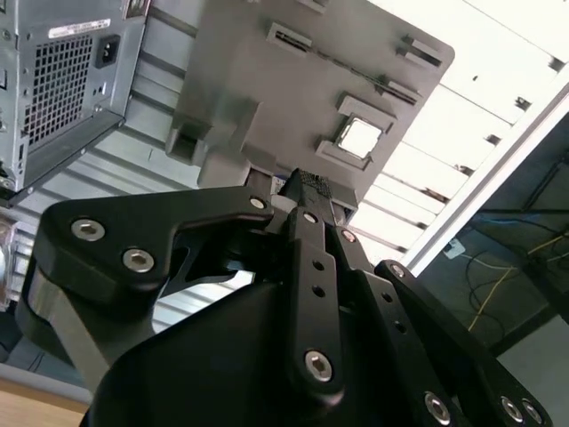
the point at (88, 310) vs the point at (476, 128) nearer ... The point at (88, 310).
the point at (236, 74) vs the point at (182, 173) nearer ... The point at (236, 74).
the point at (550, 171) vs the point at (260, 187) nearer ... The point at (260, 187).
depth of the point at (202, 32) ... 312 mm.
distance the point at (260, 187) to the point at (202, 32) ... 147 mm.
